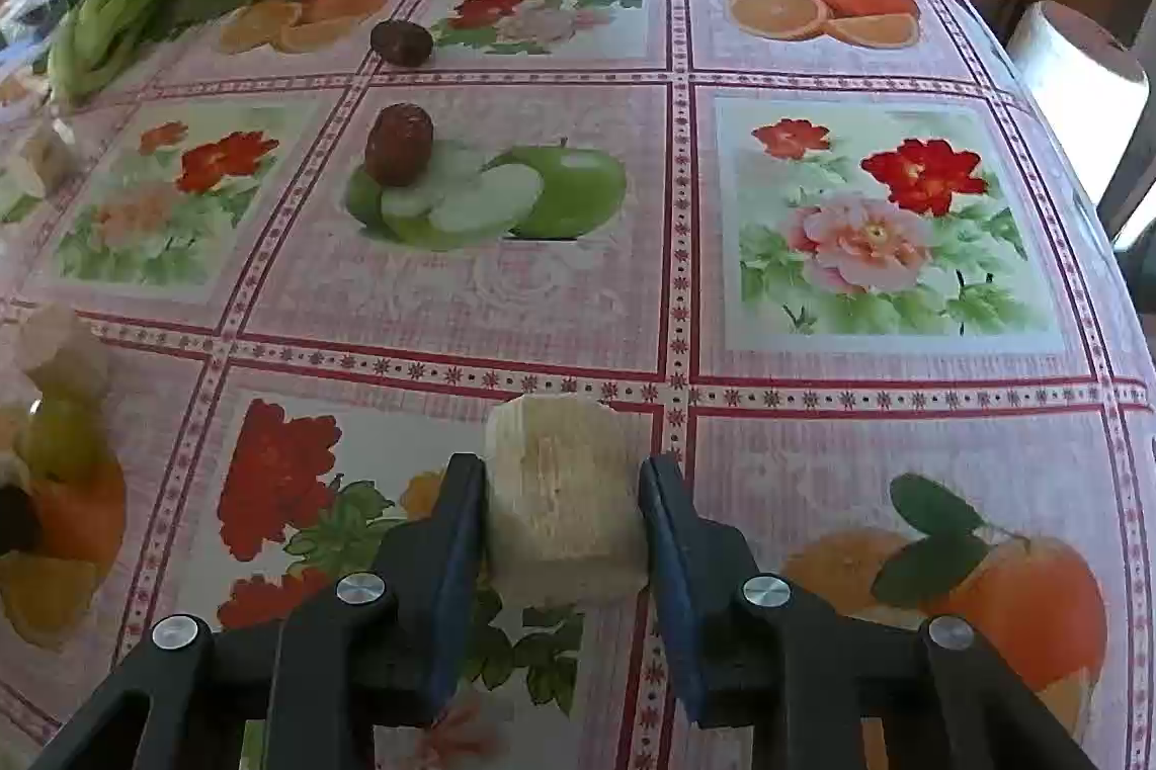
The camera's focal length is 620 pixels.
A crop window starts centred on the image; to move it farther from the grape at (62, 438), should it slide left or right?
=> right
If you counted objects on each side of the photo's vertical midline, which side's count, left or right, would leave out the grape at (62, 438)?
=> right
